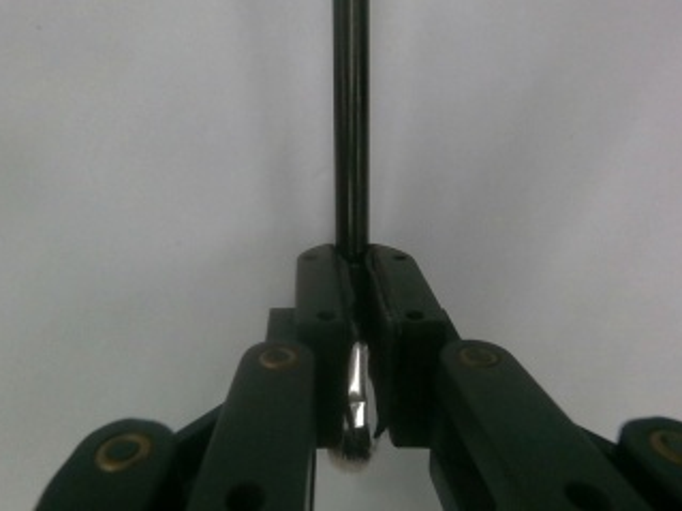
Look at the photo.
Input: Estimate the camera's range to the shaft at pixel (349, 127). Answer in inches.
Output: 3.3 inches.
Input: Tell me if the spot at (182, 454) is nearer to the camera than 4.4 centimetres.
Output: No.
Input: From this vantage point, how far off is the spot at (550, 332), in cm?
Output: 13.1 centimetres.
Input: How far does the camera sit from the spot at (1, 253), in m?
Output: 0.109 metres.
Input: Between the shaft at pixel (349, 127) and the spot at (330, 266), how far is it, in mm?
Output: 27 millimetres.
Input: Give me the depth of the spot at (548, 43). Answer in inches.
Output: 5.1 inches.
